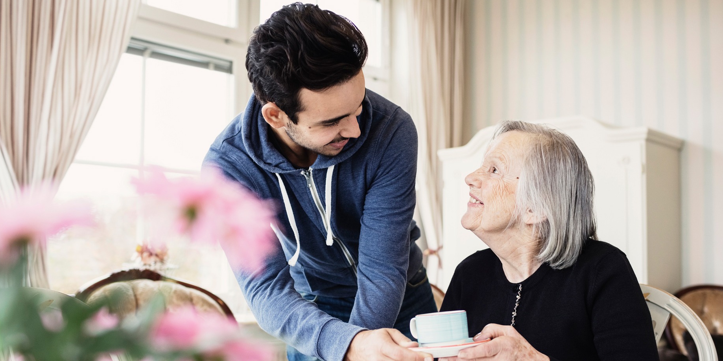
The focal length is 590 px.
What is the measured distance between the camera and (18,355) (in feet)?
1.14

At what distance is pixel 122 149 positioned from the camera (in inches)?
116

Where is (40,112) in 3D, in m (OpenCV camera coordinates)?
(-1.37, -0.29, 2.52)

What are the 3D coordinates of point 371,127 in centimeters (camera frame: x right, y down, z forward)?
(3, -13, 149)

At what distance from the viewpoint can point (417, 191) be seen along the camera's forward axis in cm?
426

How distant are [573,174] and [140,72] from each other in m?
2.37

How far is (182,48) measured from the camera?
314 centimetres

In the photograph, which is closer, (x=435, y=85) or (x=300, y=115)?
(x=300, y=115)

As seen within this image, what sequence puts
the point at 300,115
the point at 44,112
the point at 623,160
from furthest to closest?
the point at 623,160, the point at 44,112, the point at 300,115

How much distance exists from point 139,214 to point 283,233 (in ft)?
4.13

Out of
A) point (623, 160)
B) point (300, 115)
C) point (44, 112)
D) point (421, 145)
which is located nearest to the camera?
point (300, 115)

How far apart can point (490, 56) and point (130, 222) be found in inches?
172

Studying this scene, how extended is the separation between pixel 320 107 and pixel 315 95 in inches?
1.1

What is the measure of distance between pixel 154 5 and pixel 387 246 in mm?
2263

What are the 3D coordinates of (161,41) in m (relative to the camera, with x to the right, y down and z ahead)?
(-1.02, -0.71, 3.00)

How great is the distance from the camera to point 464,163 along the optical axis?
11.8 feet

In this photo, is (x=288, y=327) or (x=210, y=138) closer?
(x=288, y=327)

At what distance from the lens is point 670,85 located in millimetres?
3566

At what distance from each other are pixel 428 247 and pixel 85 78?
2.53m

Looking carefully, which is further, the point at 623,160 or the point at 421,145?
the point at 421,145

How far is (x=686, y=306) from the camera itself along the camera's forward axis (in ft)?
4.55

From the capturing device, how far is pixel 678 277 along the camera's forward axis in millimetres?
3422

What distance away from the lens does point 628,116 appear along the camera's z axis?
3.74m
